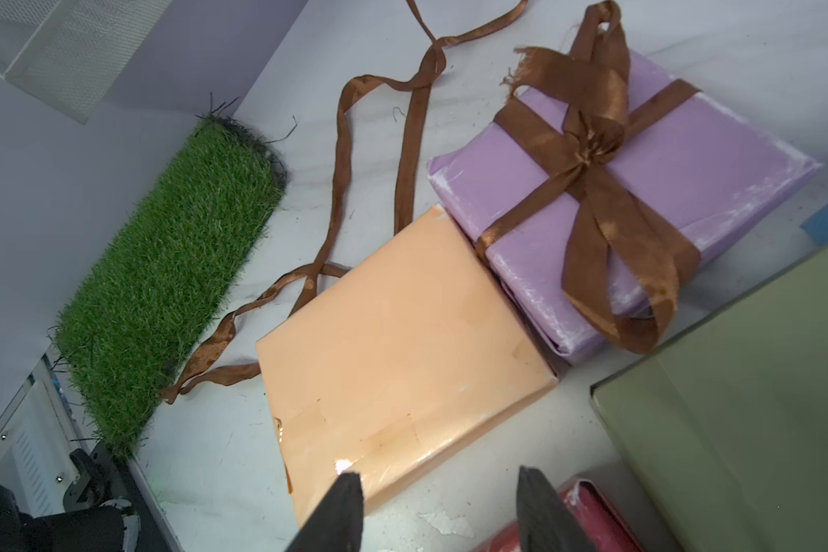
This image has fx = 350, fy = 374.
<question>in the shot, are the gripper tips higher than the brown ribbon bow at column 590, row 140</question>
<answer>no</answer>
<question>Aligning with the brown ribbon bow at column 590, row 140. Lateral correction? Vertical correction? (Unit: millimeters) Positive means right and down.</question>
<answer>80, -71</answer>
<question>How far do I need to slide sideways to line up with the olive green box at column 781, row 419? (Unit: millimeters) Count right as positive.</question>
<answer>137</answer>
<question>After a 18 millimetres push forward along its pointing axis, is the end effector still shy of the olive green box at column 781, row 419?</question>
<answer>yes</answer>
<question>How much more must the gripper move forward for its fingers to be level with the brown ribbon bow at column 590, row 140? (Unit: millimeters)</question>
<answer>135</answer>
